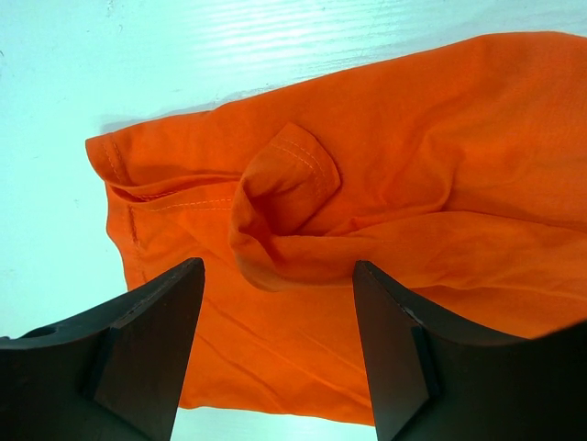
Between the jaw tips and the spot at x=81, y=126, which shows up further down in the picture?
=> The jaw tips are further down in the picture.
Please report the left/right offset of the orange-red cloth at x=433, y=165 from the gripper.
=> That's 78 millimetres right.
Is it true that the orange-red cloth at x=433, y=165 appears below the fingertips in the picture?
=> No.
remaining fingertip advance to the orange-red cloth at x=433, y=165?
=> The orange-red cloth at x=433, y=165: 58 millimetres.
